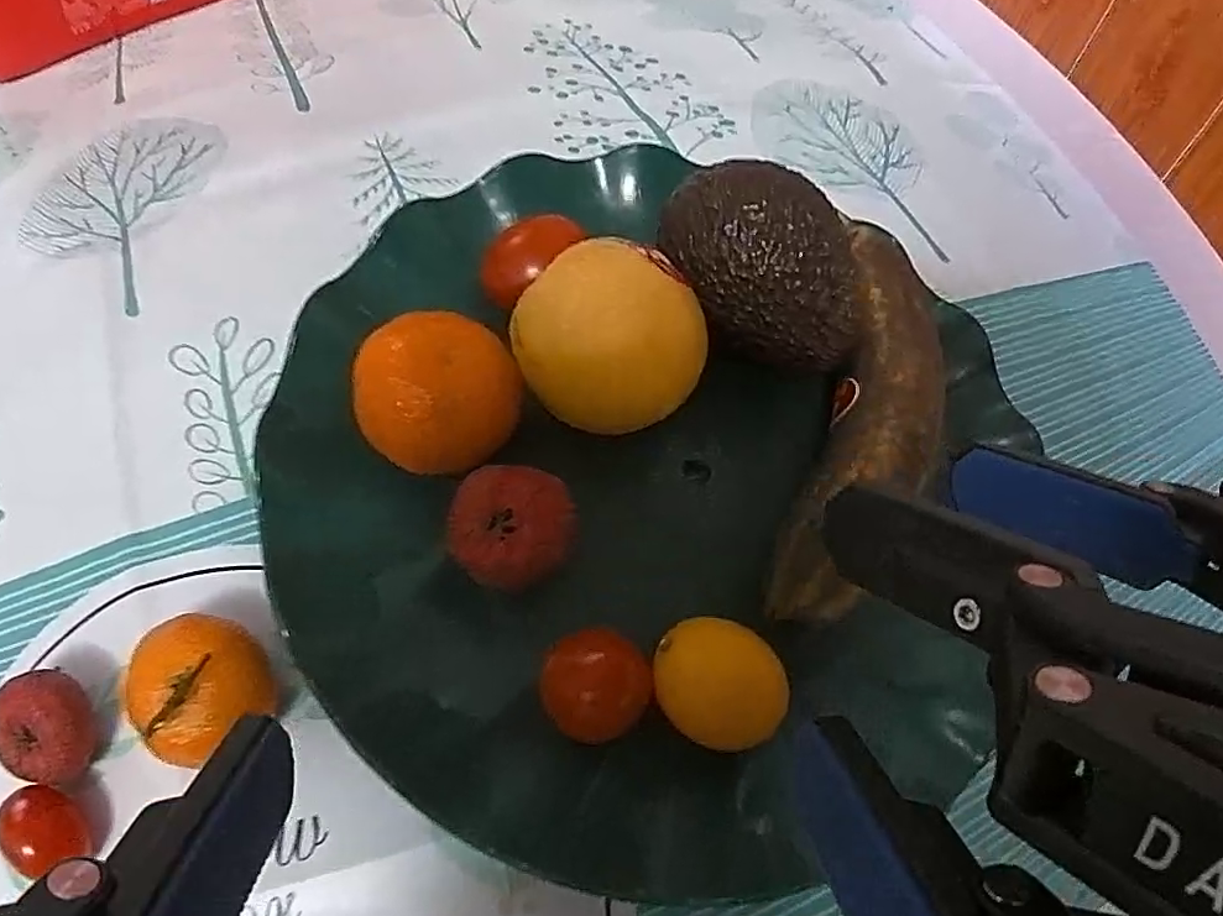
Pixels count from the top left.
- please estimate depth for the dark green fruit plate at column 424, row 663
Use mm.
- 188 mm
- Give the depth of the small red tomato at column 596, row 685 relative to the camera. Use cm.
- 17.5 cm
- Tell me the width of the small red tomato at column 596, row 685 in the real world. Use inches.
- 1.1 in
